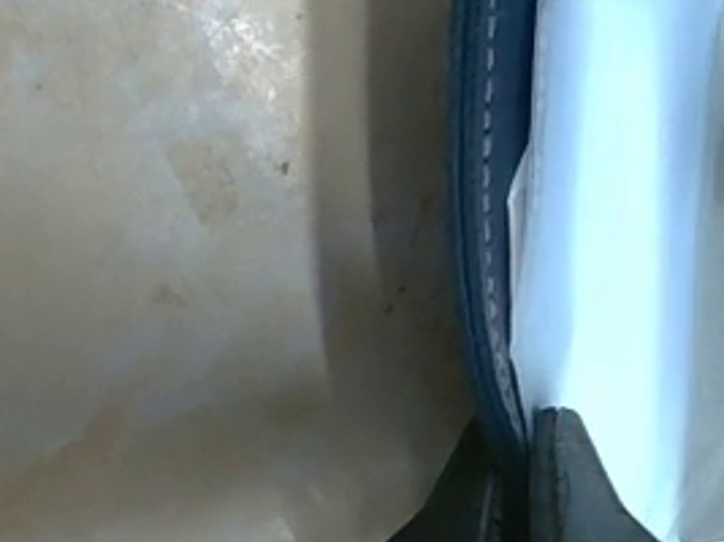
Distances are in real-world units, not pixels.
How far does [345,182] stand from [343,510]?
0.042 meters

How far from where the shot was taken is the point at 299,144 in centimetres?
12.1

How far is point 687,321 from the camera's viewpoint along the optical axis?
0.156 meters

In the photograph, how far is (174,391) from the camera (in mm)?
124

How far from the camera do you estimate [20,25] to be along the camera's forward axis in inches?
4.03

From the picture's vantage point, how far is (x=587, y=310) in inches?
5.66

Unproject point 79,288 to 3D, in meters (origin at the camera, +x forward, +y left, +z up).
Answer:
(0.114, 0.026, -0.002)

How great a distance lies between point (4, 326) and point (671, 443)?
0.309 feet

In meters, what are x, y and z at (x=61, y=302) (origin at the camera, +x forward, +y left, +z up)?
(0.114, 0.027, -0.003)

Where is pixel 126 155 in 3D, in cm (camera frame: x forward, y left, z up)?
(11.1, 2.1, 1.1)

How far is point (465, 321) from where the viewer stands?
0.132 m

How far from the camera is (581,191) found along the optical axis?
0.135 meters

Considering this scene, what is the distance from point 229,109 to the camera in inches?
4.53

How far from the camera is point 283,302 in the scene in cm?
12.7

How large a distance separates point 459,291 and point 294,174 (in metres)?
0.023

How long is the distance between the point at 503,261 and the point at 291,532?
4.1 centimetres

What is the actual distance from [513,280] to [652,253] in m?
0.024
